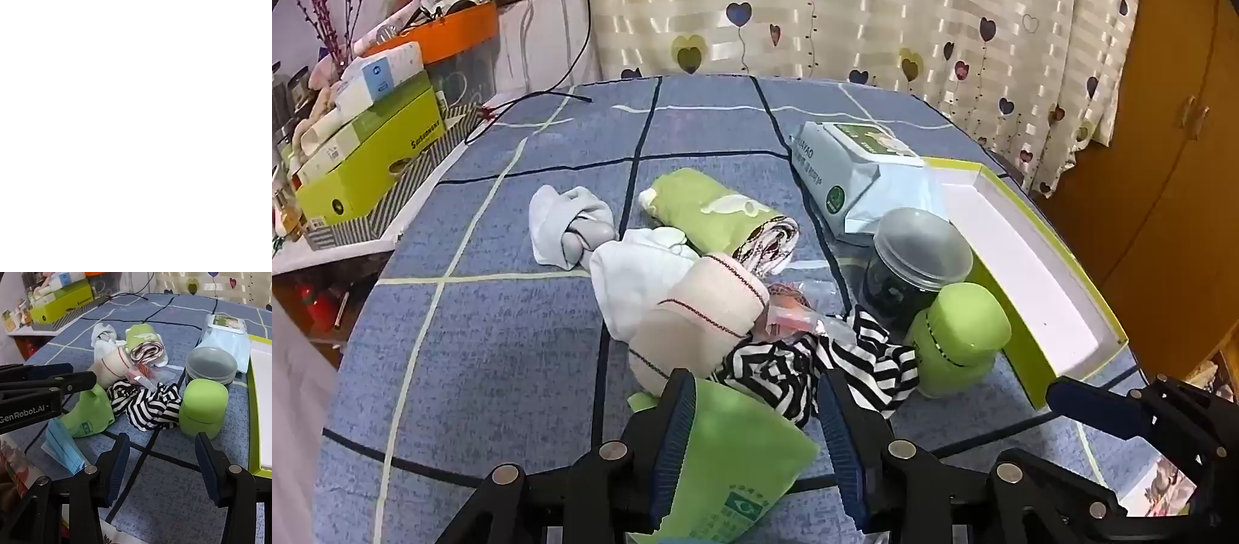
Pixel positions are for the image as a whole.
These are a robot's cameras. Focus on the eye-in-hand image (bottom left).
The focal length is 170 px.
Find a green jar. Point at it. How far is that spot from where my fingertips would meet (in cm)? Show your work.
Where the fingertips would meet: at (162, 439), depth ≈ 12.9 cm
Green jar: at (202, 409), depth ≈ 16.5 cm
Ahead = object depth - fingertip depth = 16.5 - 12.9 = 3.6 cm
Right of the fingertips ≈ 4.0 cm
Down from the fingertips ≈ -2.0 cm
Distance = √(ahead² + right² + down²) = √(3.6² + 4.0² + (-2.0)²) = 5.7 cm
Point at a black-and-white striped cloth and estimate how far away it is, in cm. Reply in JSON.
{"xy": [148, 406], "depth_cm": 20.8}
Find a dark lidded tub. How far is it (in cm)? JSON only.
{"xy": [211, 365], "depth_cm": 21.3}
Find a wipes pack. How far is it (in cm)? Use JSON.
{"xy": [227, 335], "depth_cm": 24.7}
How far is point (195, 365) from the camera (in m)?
0.22
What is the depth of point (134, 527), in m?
0.13
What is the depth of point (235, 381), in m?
0.26
